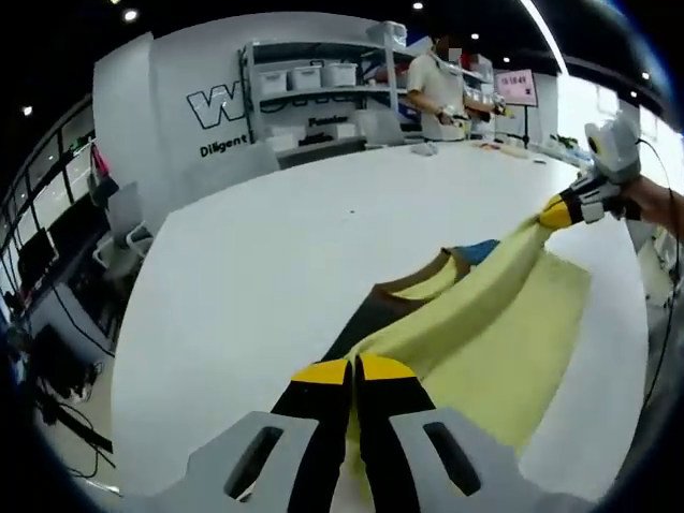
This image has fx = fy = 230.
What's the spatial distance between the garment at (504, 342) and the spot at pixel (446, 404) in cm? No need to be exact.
approx. 8cm
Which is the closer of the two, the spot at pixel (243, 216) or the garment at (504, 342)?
the garment at (504, 342)
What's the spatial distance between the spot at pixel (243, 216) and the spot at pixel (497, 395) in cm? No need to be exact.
approx. 56cm
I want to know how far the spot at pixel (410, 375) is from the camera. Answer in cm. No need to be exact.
approx. 9cm
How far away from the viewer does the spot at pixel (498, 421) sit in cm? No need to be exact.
approx. 10cm
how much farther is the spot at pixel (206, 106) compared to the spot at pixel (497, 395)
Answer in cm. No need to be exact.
approx. 153cm
